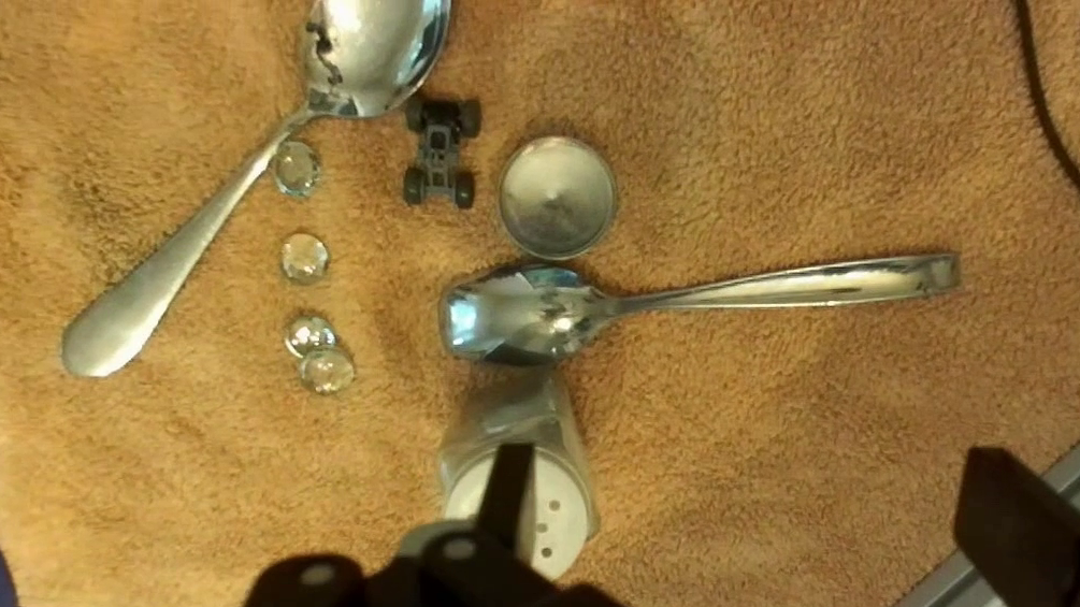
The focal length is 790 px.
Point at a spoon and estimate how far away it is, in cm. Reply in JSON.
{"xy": [371, 41], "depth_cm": 25.7}
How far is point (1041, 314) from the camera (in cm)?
32.1
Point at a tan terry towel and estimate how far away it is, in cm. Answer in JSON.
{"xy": [810, 127], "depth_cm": 29.9}
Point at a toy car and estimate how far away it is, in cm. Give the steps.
Location: (447, 121)
Edge pixels: (437, 194), (444, 101)
Size in the image = sqrt((444 - 437)^2 + (194 - 101)^2) = 93 px
Physical size: about 3.2 cm
Depth = focal length * physical size / size in the image = 790 * 3.2 / 93 = 27.2 cm
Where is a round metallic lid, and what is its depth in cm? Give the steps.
Location: (558, 189)
Edge pixels: (557, 136), (557, 259)
Size in the image = 259 - 136 = 123 px
Physical size: about 4.4 cm
Depth = focal length * physical size / size in the image = 790 * 4.4 / 123 = 28.3 cm
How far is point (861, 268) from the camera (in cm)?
30.6
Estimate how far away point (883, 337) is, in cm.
31.8
